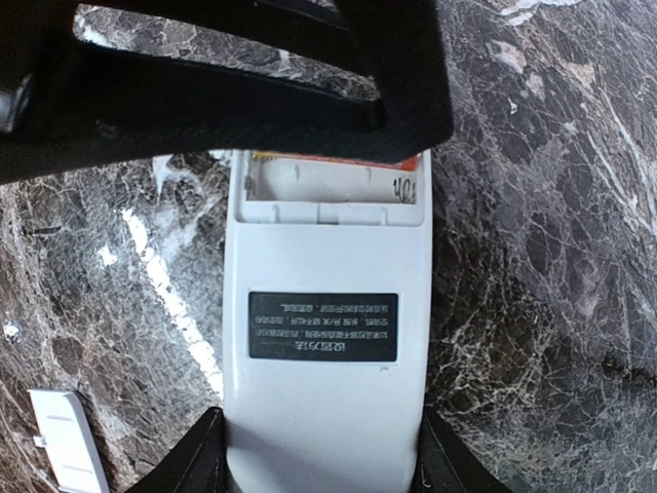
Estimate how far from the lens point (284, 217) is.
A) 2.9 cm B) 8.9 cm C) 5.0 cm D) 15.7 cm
B
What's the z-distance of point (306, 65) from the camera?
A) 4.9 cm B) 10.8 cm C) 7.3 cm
B
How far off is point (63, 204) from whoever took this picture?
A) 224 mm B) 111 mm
B
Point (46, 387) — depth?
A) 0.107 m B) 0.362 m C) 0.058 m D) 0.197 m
A
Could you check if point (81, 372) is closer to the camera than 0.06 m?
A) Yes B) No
B
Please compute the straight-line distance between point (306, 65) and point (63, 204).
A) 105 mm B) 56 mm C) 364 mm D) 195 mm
A
